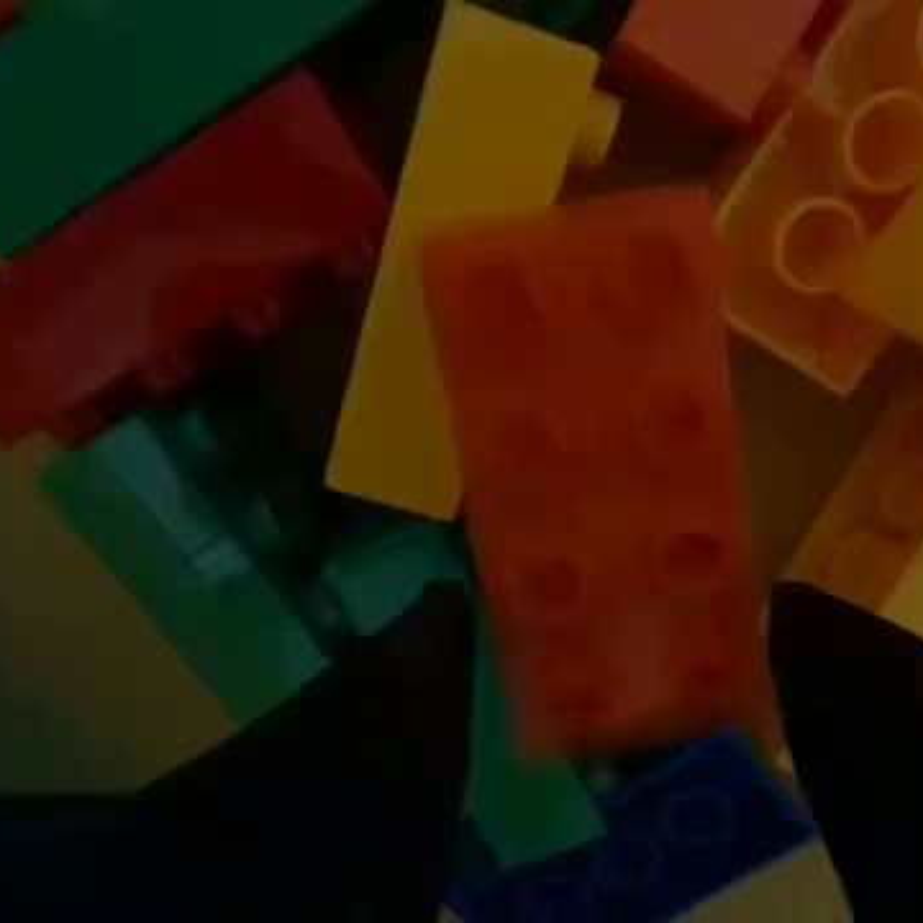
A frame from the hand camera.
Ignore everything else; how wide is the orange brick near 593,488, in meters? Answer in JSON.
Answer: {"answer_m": 0.032}
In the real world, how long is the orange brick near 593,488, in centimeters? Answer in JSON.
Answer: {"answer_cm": 6.5}
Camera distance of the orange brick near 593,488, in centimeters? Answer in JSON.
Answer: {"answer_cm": 9.4}
